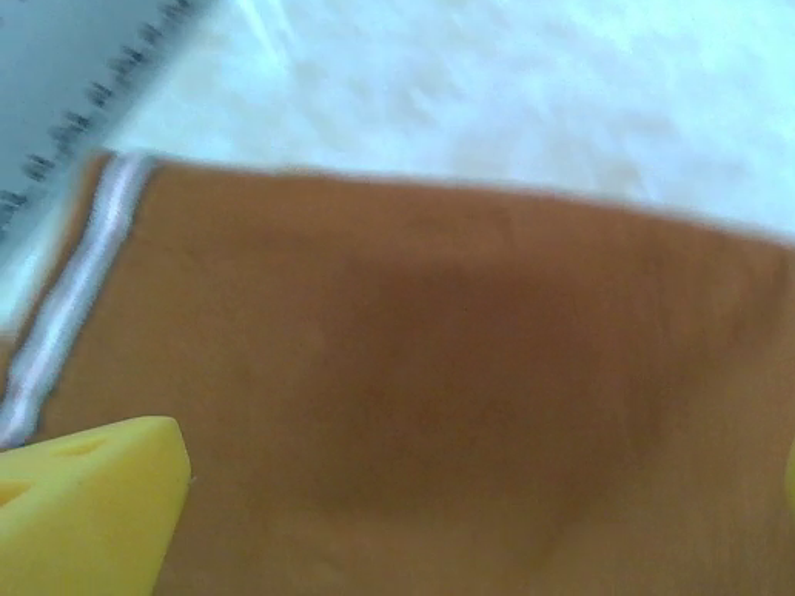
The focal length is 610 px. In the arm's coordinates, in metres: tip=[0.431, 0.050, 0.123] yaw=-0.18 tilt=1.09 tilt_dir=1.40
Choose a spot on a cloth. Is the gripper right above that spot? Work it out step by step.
Cloth: at (433, 388)
Where the gripper would land: (493, 556)
Offset right in the picture ≈ -0.019 m
Offset up in the picture ≈ 0.050 m
Picture right, in the arm's axes = (cos(yaw), sin(yaw)) = (cos(-0.18), sin(-0.18)) = (0.984, -0.179)
Picture up, in the arm's axes = (-sin(yaw), cos(yaw)) = (0.179, 0.984)
Move = offset right × picture right + offset up × picture up = -0.019 × (0.984, -0.179) + 0.050 × (0.179, 0.984) = (-0.010, 0.053) m
New position = tip + move = (0.431, 0.050) + (-0.010, 0.053) = (0.421, 0.103) m
Length of the move = √((-0.010)² + 0.053²) = 0.054 m
Lined up (within 0.02 m)? 0.054 ≥ 0.02, so no
